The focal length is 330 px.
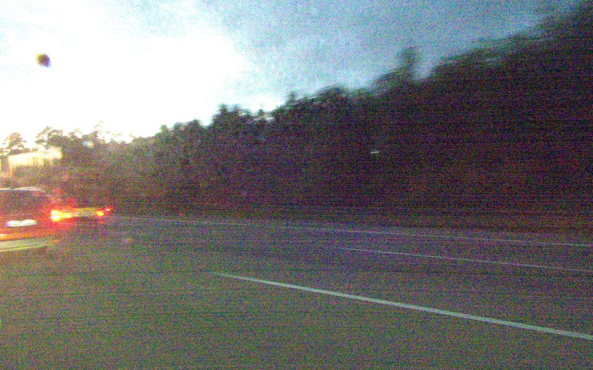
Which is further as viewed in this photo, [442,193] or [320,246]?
[442,193]

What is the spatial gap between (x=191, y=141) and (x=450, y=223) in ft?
163

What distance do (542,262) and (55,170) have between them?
70.3 ft

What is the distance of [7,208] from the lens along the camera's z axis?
19.5 feet

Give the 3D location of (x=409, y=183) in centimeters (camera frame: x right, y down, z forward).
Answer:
(998, -12, 2919)

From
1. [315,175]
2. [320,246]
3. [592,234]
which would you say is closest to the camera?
[320,246]

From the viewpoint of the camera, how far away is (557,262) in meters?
7.29

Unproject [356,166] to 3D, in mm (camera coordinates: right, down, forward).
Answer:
(6644, -2028, 36774)

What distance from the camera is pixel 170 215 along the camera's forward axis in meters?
22.3

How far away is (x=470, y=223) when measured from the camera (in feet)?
47.6

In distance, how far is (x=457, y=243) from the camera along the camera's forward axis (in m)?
10.0

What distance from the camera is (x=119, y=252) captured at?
8.42m

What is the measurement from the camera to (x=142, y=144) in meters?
57.7

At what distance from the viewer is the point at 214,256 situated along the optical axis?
7.82m

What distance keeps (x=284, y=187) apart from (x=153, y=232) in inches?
1005

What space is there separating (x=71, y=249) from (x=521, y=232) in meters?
14.7

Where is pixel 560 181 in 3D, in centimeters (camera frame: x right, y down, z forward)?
(2674, -36, 3367)

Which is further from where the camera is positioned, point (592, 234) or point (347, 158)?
point (347, 158)

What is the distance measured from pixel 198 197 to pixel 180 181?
1014 cm

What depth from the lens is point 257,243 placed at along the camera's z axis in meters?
9.81

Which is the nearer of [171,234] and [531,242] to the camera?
[531,242]

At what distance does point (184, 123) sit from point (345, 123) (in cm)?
3892

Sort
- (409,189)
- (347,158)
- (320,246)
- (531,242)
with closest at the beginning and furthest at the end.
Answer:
(320,246), (531,242), (409,189), (347,158)
